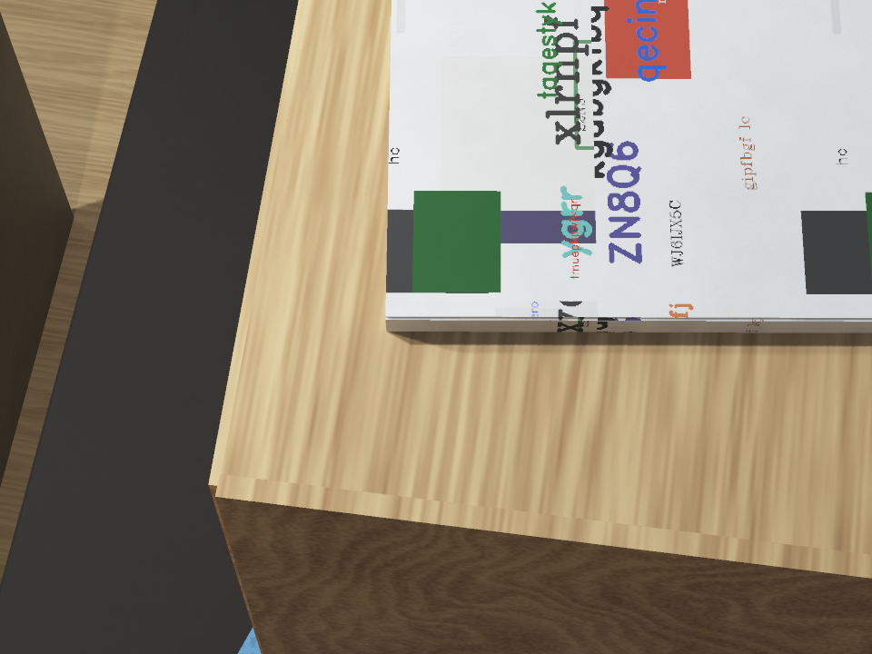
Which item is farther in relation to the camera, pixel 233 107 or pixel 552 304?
pixel 233 107

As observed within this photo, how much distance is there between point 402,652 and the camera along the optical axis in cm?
100.3

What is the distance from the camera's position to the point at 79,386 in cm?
127.0

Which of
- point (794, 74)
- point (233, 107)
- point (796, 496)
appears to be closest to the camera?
point (796, 496)

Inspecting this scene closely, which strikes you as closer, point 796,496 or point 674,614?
point 796,496

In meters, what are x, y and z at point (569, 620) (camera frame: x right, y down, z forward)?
(0.056, 0.123, 0.921)

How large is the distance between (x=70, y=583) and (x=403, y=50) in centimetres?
45.3

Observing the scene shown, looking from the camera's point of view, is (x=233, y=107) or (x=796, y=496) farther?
(x=233, y=107)

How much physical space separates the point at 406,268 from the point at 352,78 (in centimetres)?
9.6

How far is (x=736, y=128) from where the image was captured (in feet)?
2.895

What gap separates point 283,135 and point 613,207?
138 millimetres

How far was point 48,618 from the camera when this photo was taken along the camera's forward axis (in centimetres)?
121.4

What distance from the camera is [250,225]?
131.0 cm

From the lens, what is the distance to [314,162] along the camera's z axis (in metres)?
0.892

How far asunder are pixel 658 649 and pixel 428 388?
17.5 cm

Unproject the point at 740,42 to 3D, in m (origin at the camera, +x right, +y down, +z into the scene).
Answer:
(0.124, -0.116, 0.898)

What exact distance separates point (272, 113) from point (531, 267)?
0.512 meters

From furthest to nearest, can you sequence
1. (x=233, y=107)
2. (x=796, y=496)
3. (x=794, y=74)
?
(x=233, y=107)
(x=794, y=74)
(x=796, y=496)

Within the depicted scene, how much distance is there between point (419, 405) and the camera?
0.849 m

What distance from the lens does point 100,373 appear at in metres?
1.273

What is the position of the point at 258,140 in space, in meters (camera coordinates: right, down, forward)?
(-0.107, -0.113, 1.333)

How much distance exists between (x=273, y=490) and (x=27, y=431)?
1364 mm

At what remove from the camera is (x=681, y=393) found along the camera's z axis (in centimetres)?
85.0
